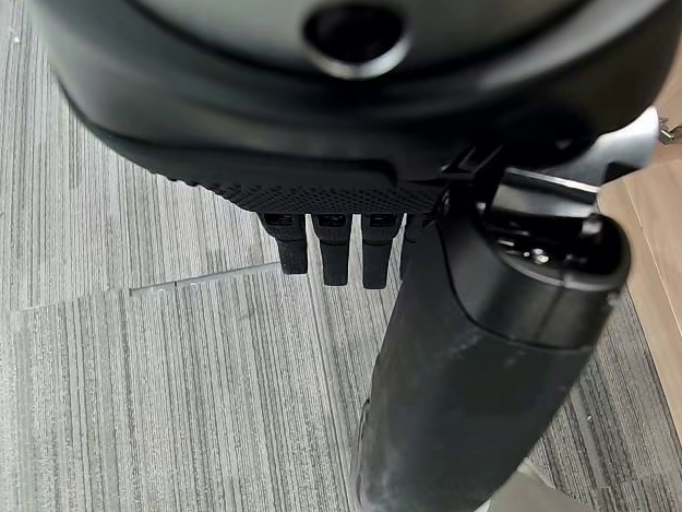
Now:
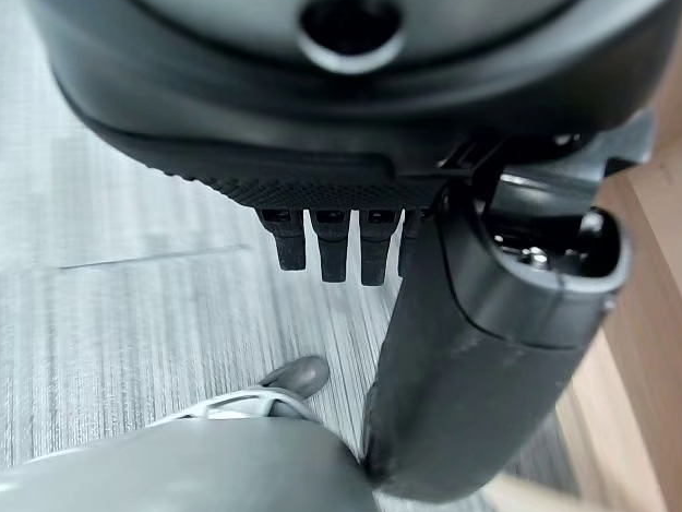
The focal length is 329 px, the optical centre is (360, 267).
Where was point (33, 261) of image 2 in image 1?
[109, 284]
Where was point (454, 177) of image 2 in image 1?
on the gripper
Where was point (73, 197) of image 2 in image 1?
[139, 219]
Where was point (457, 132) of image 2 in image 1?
on the gripper
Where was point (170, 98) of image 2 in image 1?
on the gripper
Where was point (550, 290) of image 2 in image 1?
on the gripper
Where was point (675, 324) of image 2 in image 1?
out of view
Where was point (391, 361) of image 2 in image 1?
on the gripper
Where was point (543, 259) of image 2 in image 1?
on the gripper
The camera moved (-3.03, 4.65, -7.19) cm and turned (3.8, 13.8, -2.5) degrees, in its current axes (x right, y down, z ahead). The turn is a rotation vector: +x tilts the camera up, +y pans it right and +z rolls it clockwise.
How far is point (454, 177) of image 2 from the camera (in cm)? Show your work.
Same point in image 1: it moves with the camera, so can't triangulate
Depth ≈ 6.1 cm
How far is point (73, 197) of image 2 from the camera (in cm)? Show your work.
Same point in image 1: (139, 219)
Lens distortion: small
Corrected for the turn = (139, 219) rotated by (-3.8, -13.8, 2.5) degrees = (4, 219)
Parallax in x = 4 - 73 = -69 px
Pixels from centre = 4 - 360 = -356 px
Depth = (focal length · move right - pixels from centre · move ahead) / parallax = (329 · (-3.03) - (-356) · (-7.19)) / (-69) = (-996.87 - 2559.64) / (-69) = -3556.51 / (-69) = 51.5 cm
